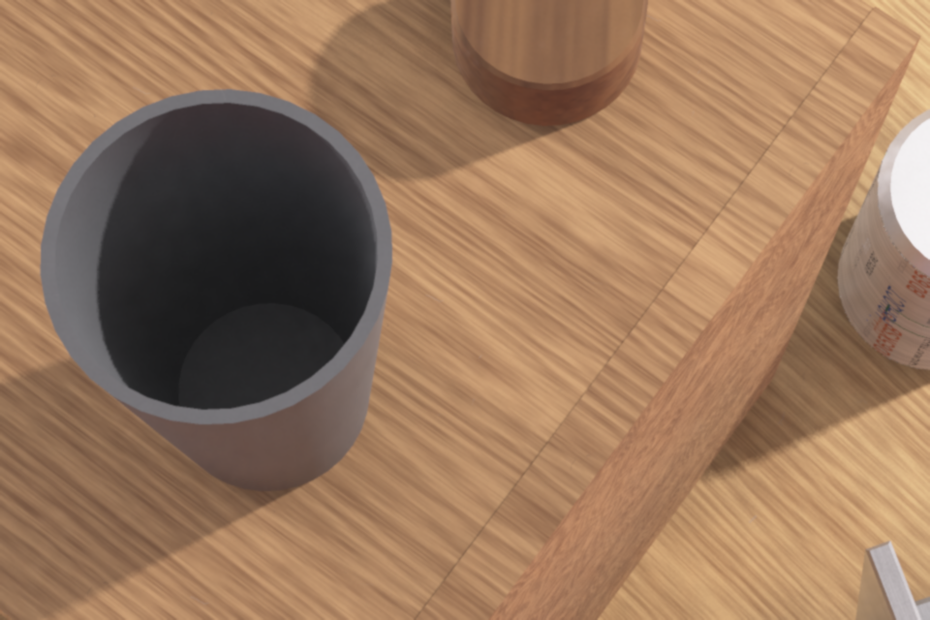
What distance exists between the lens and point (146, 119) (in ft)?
1.541

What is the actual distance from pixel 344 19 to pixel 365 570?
14.5 centimetres

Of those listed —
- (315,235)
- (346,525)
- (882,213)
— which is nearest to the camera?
(315,235)

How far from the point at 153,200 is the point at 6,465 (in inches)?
3.89

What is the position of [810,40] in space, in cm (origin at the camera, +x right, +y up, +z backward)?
(8.9, 7.0, -59.1)

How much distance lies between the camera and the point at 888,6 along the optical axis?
956mm

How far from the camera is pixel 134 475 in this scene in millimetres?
560

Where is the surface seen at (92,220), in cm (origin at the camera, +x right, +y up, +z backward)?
(-7.8, 1.9, -48.0)

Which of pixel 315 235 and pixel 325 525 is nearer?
pixel 315 235

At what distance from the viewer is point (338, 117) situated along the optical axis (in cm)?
58.7

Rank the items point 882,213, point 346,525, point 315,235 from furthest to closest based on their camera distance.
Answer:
point 882,213
point 346,525
point 315,235

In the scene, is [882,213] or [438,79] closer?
[438,79]

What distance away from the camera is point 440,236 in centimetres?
57.7

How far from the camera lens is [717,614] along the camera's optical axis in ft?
2.897

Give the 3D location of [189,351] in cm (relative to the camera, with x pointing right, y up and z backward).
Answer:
(-6.8, -1.0, -56.5)

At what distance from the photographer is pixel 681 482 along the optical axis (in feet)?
2.710

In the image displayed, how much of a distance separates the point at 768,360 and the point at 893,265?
57 mm

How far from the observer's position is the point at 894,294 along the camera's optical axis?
33.35 inches

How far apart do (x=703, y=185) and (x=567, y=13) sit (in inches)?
2.23

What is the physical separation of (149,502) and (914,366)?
1.413ft

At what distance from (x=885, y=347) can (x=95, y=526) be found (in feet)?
1.404

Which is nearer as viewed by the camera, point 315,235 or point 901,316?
point 315,235

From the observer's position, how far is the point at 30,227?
1.900 ft
